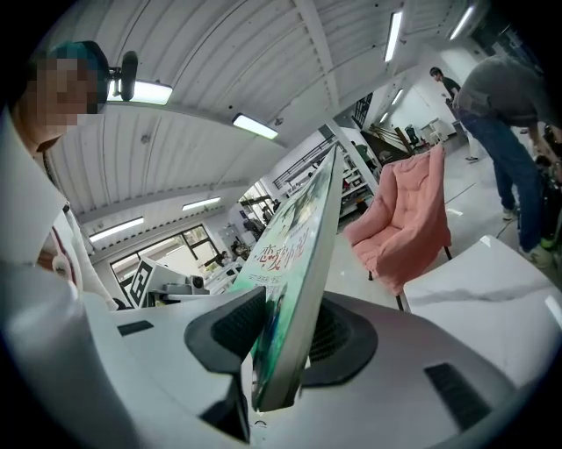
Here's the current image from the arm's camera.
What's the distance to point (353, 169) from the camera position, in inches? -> 114.2
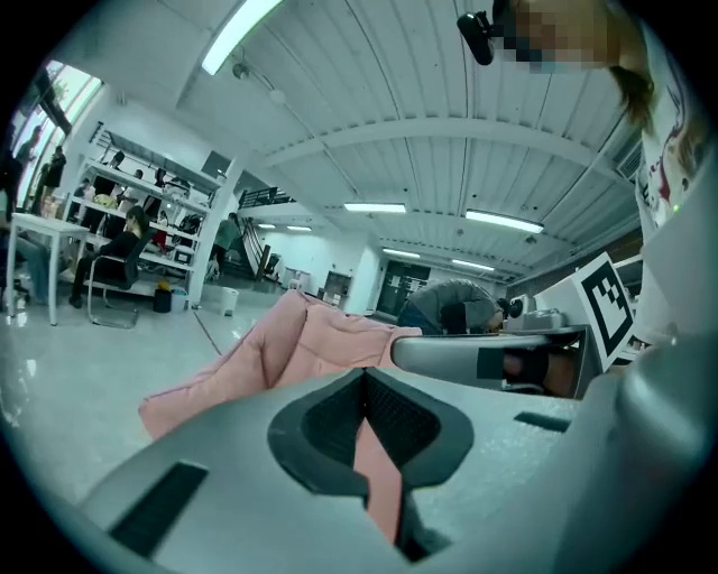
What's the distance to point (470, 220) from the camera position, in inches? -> 115.5
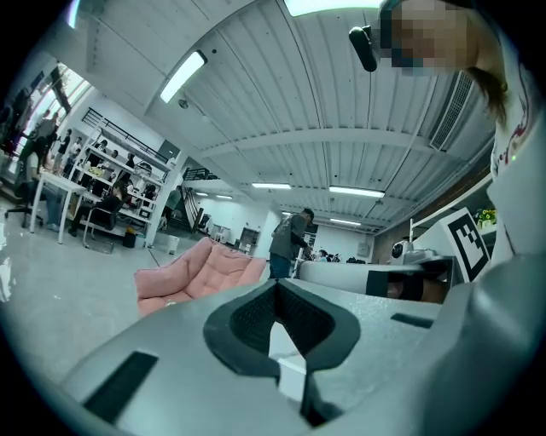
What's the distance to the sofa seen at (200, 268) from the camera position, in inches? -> 36.6
